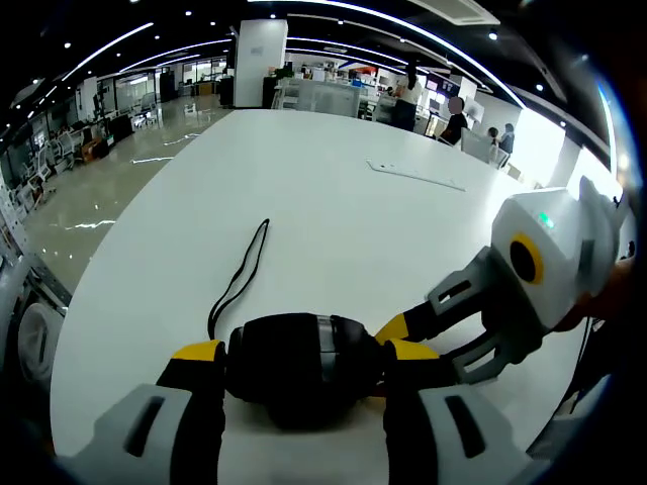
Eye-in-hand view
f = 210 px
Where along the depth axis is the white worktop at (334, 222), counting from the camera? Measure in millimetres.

about 281 millimetres

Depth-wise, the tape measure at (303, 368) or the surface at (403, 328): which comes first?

the tape measure at (303, 368)

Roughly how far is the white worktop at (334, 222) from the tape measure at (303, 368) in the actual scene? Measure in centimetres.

about 22.1 centimetres

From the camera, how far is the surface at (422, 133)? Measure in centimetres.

about 282.3 centimetres

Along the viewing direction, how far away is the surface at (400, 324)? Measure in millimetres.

about 142 millimetres

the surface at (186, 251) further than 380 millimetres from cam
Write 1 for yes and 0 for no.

0

